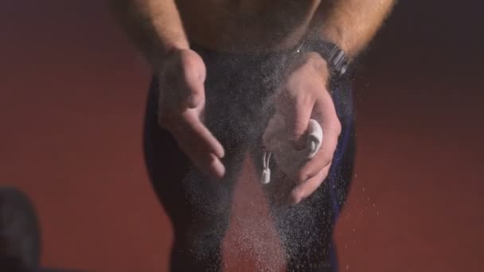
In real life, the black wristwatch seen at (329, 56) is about 70 mm long.
